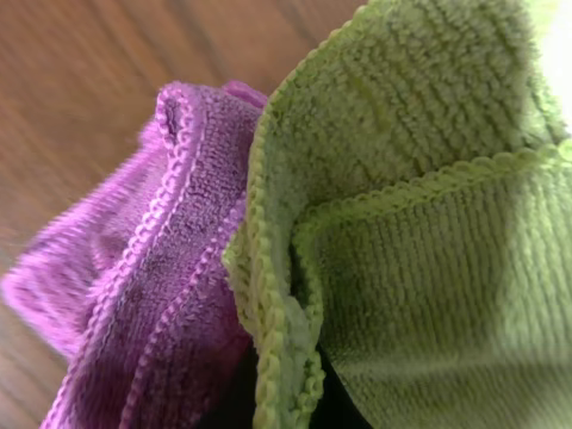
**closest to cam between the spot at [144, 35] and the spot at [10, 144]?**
spot at [10, 144]

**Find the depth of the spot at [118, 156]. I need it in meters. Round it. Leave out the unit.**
0.17

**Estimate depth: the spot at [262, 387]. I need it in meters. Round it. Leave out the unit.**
0.06

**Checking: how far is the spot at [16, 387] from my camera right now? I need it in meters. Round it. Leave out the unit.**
0.15

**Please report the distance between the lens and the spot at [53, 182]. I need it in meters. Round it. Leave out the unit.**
0.16

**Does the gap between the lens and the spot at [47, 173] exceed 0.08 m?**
yes

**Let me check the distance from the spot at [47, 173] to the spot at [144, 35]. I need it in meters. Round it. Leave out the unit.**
0.08

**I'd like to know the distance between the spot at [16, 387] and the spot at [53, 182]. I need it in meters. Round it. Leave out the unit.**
0.08

